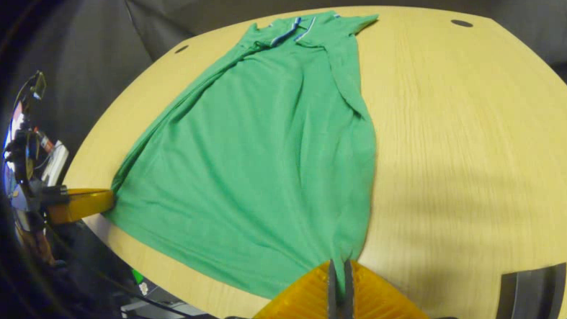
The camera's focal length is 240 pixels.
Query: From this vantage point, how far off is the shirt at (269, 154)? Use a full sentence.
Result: In camera coordinates, the shirt at (269, 154) has a depth of 21.9 centimeters.
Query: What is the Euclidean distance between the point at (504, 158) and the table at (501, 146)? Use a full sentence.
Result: The direct distance between the point at (504, 158) and the table at (501, 146) works out to 1.5 centimeters.
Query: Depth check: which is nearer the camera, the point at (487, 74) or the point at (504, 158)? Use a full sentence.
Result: In this photo, of the point at (487, 74) and the point at (504, 158), the one closer to the camera is the point at (504, 158).
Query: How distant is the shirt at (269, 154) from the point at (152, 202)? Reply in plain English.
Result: Straight-line distance, the point at (152, 202) to the shirt at (269, 154): 15.2 centimeters.
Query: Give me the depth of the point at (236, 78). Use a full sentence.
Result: The point at (236, 78) appears at a camera distance of 33.2 centimeters.
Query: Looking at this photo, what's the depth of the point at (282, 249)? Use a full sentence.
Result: The point at (282, 249) has a depth from the camera of 16.0 centimeters.
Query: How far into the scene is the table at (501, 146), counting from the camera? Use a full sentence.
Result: Along the camera's viewing axis, the table at (501, 146) is 14.0 centimeters out.
